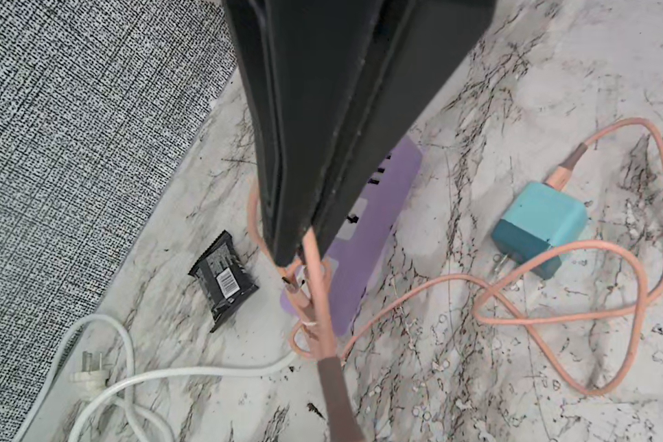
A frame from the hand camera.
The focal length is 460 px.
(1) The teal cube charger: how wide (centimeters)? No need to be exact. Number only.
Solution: 4
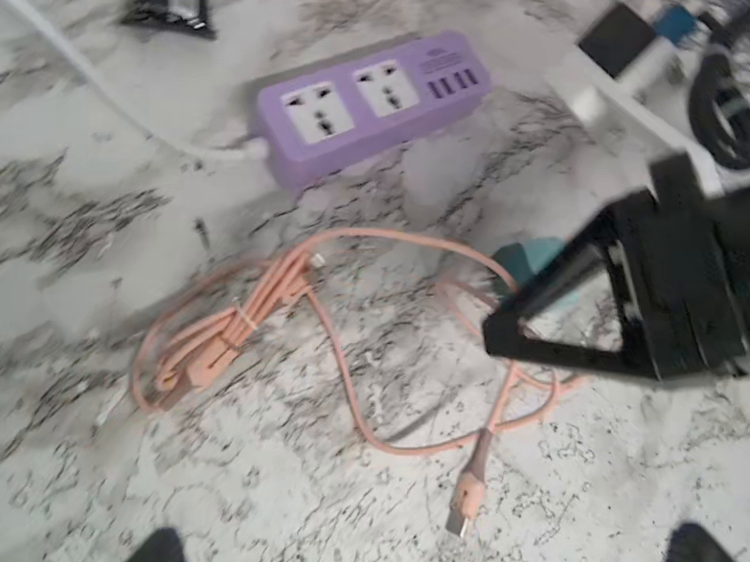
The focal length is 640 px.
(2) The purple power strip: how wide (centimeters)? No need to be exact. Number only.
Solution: 6
